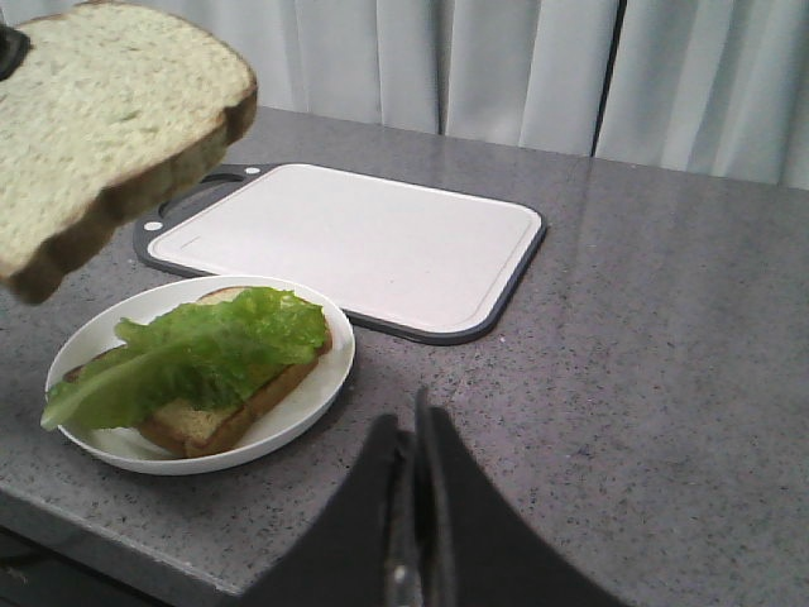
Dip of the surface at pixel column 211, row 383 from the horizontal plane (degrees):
36°
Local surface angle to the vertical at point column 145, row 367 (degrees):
37°
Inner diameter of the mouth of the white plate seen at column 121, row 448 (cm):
17.9 centimetres
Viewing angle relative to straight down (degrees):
56°
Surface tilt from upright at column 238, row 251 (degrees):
90°
